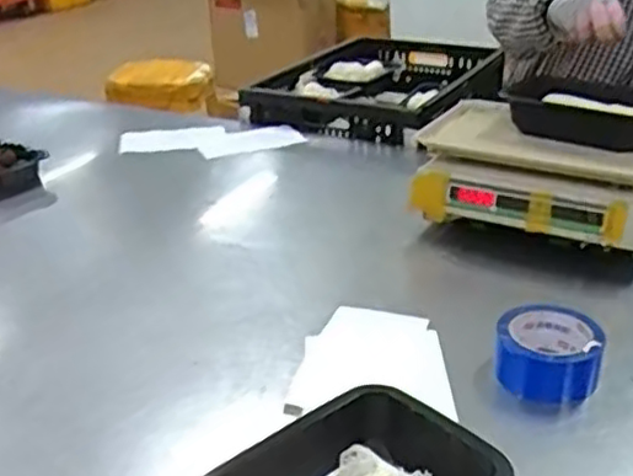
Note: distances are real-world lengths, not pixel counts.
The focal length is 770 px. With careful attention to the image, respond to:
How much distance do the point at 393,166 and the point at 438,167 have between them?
0.998ft

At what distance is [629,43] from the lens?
1440 millimetres

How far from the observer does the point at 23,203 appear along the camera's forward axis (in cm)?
121.2

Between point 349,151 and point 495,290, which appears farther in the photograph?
point 349,151

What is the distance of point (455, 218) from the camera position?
1067mm

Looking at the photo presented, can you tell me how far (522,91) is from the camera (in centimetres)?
113.6

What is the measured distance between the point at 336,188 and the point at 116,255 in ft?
1.223

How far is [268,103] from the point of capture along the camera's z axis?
1.577m

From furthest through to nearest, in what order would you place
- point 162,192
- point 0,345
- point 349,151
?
point 349,151
point 162,192
point 0,345

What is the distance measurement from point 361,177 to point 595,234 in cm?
46.2

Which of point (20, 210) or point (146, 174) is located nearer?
point (20, 210)

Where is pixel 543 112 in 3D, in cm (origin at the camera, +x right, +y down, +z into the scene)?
(33.2, -18.3, 112.0)

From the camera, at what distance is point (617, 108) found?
3.589ft

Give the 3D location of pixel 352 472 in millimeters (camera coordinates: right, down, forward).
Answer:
(28, 184, 603)

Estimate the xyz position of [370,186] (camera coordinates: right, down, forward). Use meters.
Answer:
(0.091, -0.087, 1.291)

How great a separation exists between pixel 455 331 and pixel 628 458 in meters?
0.327

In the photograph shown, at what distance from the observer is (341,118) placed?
1.519 m

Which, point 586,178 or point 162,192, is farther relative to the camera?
point 162,192

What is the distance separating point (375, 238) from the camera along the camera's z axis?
1.130m

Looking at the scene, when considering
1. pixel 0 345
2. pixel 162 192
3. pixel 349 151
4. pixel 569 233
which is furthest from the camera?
pixel 349 151

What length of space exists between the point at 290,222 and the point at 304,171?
20.9 centimetres

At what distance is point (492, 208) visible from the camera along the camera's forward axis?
1041mm

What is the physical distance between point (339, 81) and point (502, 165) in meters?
0.812
